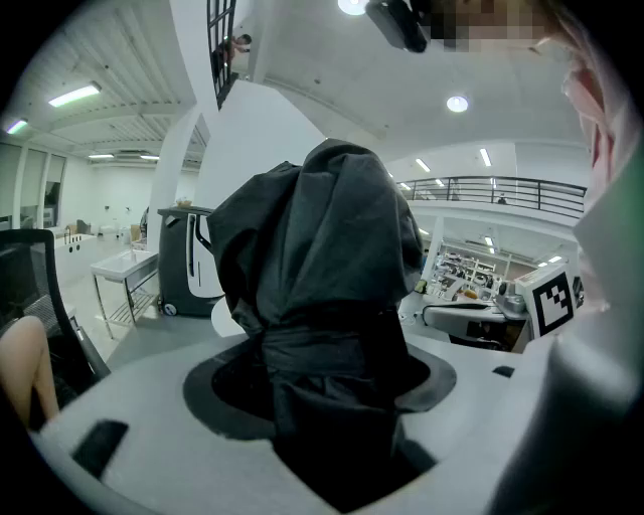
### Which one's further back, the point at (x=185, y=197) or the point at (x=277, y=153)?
the point at (x=185, y=197)

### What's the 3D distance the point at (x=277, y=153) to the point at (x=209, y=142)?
approximately 1.18 meters

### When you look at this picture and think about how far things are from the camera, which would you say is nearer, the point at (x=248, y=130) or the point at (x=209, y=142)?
the point at (x=209, y=142)

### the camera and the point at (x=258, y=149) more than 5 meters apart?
no

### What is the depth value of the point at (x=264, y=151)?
approximately 2.24 meters

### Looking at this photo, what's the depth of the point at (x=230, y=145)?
approximately 1.93 meters

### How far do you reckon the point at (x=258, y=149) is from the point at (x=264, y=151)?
approximately 0.11 meters

